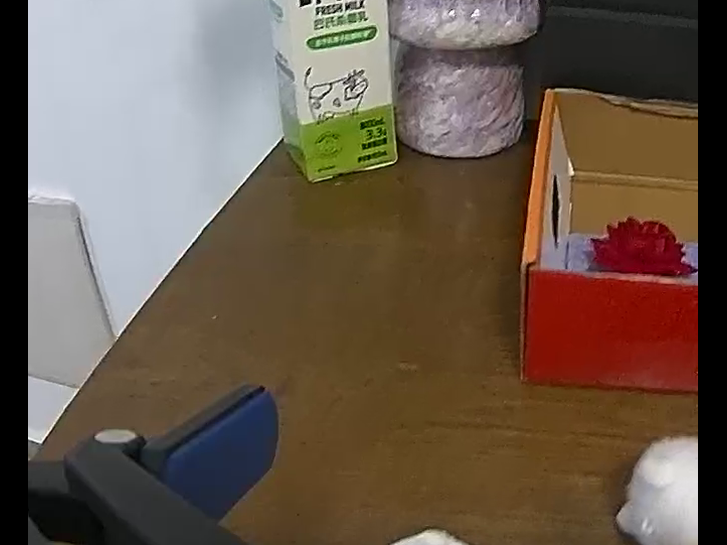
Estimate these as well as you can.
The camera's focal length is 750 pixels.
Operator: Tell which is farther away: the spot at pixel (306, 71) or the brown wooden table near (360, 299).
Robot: the spot at pixel (306, 71)
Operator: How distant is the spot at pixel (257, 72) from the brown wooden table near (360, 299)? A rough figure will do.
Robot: 0.36 metres
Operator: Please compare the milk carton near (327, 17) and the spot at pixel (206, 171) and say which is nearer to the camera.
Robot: the milk carton near (327, 17)
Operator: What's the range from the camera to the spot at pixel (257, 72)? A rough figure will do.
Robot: 0.72 metres
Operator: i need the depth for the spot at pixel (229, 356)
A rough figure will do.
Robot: 0.41 metres
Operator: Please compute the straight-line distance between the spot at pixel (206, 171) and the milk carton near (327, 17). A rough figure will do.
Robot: 0.35 metres
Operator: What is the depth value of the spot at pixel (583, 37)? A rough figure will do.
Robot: 0.49 metres
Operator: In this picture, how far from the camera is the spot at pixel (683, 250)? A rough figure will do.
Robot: 0.41 metres
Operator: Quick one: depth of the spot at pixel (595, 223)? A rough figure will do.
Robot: 0.48 metres
